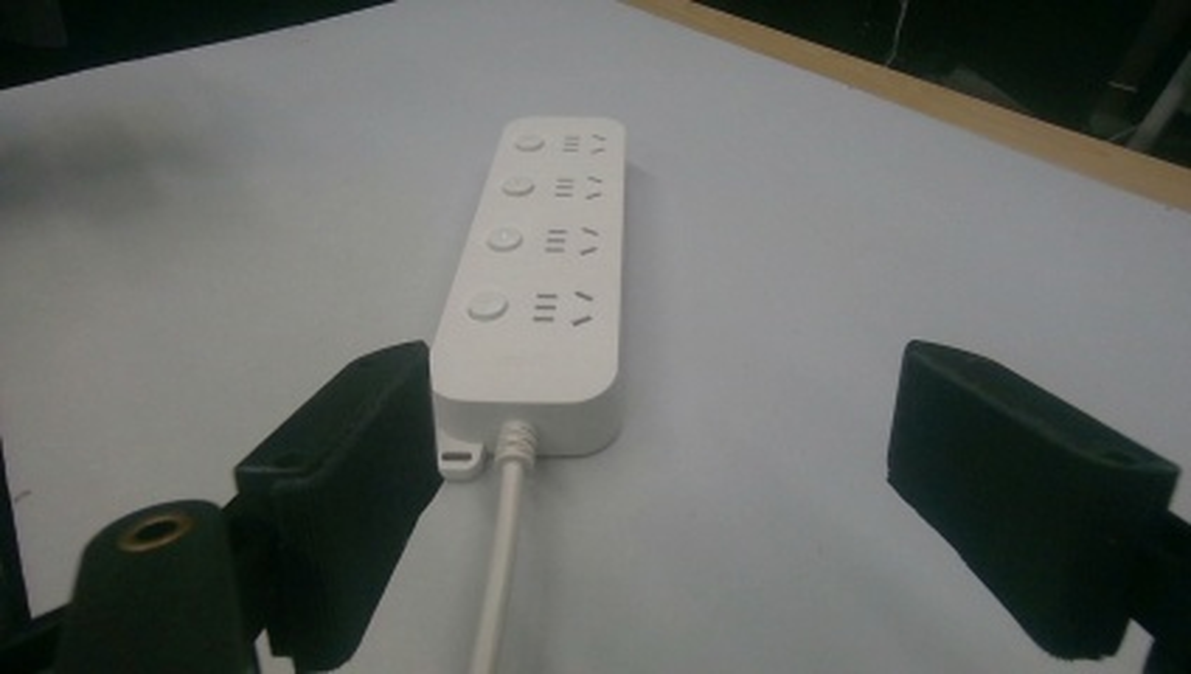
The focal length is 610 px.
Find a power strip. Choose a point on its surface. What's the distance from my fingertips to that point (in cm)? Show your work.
Where the fingertips would meet: at (642, 372), depth ≈ 11.2 cm
Power strip: at (526, 341), depth ≈ 22.1 cm
Forward = object depth - fingertip depth = 22.1 - 11.2 = 10.9 cm
Right of the fingertips ≈ -3.3 cm
Down from the fingertips ≈ -0.5 cm
Straight-line distance = sqrt(forward^2 + right^2 + down^2) = sqrt(10.9^2 + (-3.3)^2 + (-0.5)^2) = 11.4 cm
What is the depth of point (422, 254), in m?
0.310
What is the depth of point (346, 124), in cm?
41.1
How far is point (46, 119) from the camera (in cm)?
41.7
